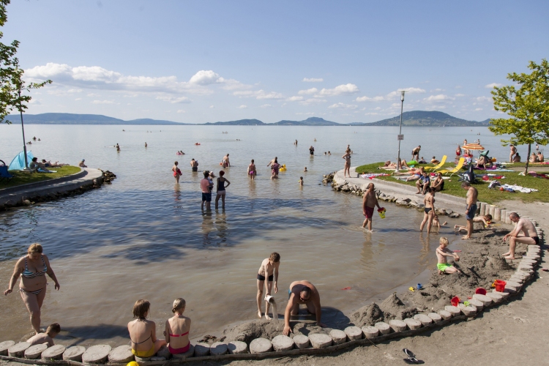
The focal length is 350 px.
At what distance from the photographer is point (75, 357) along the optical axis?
517 cm

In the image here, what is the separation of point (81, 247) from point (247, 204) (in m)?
8.47

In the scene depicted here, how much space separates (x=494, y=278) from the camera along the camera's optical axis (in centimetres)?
833

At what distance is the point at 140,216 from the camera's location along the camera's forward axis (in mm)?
15422

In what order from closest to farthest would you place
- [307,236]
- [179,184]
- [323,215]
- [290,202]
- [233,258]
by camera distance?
1. [233,258]
2. [307,236]
3. [323,215]
4. [290,202]
5. [179,184]

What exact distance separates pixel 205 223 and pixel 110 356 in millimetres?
9224

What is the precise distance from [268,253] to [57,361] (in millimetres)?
6456

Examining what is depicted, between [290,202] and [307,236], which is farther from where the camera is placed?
[290,202]

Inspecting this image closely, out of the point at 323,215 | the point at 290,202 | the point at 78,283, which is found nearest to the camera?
the point at 78,283

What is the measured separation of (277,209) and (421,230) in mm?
6648

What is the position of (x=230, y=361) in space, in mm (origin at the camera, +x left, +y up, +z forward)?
(655, -2693, 5309)

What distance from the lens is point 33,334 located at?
21.1ft

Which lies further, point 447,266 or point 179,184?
point 179,184

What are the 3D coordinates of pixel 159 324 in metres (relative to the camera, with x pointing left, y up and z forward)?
(2.21, -2.72, 6.77)

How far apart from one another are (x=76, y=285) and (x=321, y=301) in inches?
231

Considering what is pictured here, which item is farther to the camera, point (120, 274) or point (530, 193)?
point (530, 193)

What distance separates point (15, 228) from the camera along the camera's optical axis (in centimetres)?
1320

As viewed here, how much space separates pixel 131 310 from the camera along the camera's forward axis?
7.37 metres

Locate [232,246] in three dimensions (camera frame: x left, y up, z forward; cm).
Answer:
(139, -208, 1162)

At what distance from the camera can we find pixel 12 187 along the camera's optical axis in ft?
60.1

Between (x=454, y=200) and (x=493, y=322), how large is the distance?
11593mm

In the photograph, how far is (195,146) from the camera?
75.4 m

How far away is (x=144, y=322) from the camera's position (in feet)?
17.0
